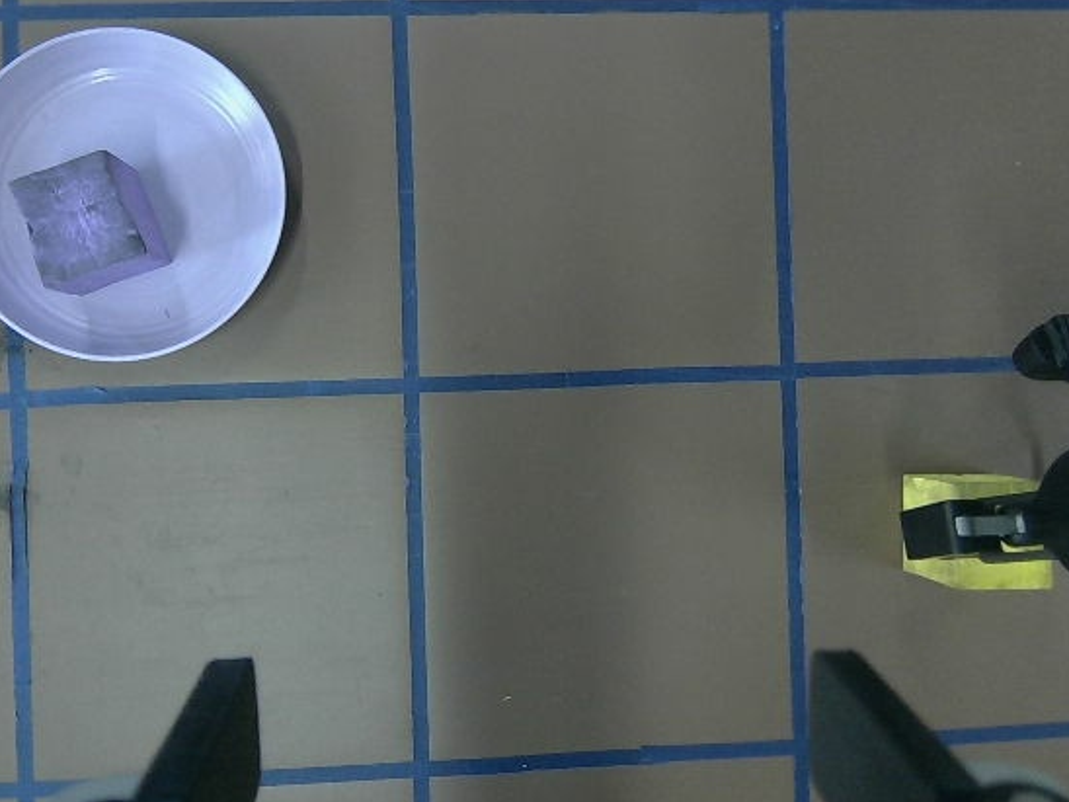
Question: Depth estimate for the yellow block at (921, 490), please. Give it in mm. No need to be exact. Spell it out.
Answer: Five hundred fifty-six millimetres.

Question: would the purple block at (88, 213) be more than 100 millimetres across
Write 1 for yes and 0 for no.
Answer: 0

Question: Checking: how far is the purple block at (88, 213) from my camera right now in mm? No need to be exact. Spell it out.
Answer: Four hundred ninety-six millimetres.

